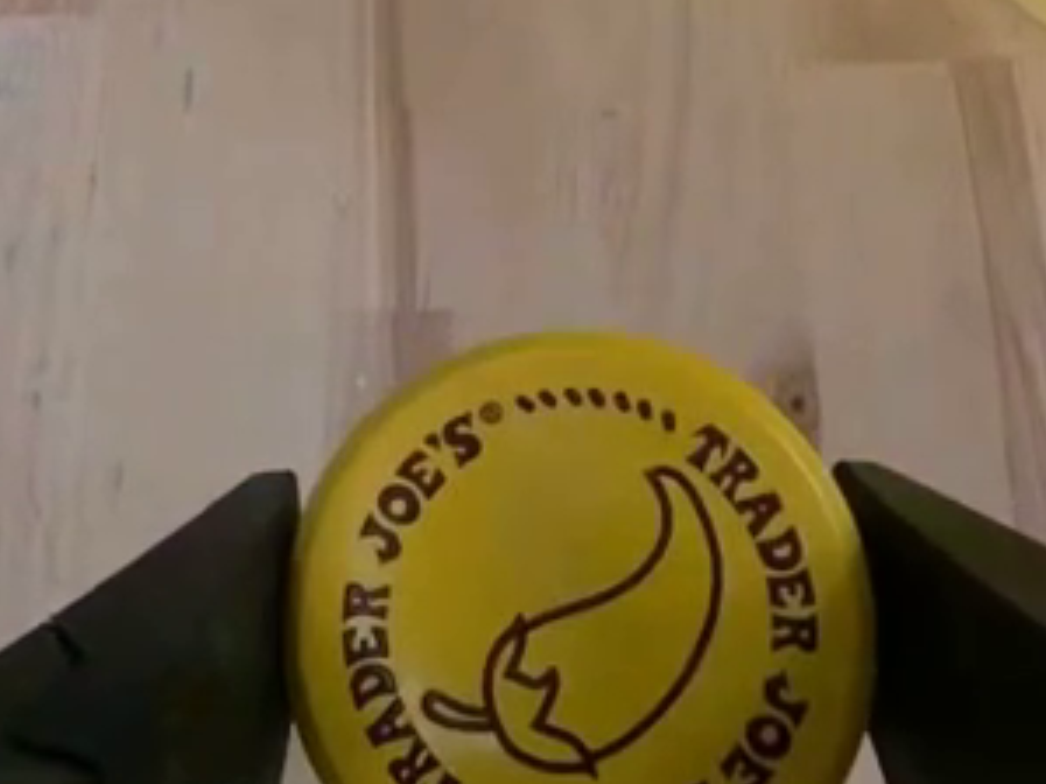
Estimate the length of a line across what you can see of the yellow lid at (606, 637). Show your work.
Actual span ~ 4.6 cm
Edges: (292, 637), (869, 637)
Apparent span = 869 - 292 = 577 px
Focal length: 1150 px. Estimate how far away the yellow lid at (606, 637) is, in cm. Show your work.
Depth = focal length * actual span / apparent span = 1150 * 4.6 / 577 = 9.2 cm
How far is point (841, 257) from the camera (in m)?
0.210
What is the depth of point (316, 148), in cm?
21.9
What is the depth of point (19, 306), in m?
0.214
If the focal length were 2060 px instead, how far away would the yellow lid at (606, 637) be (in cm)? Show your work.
Depth = focal length * actual span / apparent span = 2060 * 4.6 / 577 = 16.4 cm
